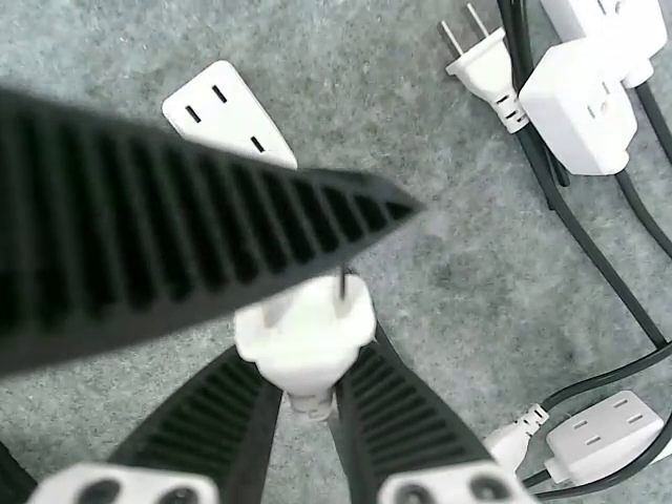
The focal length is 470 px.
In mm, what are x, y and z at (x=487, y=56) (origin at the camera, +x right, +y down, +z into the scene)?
(54, -75, 182)

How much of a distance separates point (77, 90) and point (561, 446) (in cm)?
26.3

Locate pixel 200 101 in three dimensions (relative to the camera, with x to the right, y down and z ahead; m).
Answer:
(-0.051, -0.053, 0.167)

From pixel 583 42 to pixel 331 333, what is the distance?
0.480ft

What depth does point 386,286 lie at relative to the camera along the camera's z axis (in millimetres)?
213

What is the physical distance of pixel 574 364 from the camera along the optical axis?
0.231 m

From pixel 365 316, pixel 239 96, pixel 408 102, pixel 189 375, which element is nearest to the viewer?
pixel 365 316

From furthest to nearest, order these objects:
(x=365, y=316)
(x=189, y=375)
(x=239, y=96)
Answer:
(x=189, y=375), (x=239, y=96), (x=365, y=316)

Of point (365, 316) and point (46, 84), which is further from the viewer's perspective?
point (46, 84)

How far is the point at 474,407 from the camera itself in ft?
0.761

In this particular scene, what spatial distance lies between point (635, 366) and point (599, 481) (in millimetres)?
54

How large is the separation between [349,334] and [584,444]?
176mm

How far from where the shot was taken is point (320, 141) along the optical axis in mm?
195

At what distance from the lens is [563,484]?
0.735 feet

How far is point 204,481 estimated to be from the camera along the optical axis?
2.92 inches

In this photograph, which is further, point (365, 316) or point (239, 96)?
point (239, 96)

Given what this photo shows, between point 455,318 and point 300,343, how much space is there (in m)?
0.129

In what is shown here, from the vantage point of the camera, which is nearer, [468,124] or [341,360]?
[341,360]

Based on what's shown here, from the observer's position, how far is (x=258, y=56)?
7.31 inches

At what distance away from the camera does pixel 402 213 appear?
65 millimetres

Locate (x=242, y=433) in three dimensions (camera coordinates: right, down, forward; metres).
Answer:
(-0.019, 0.034, 0.089)

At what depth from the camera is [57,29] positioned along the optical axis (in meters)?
0.176

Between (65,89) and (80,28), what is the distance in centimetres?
2.3
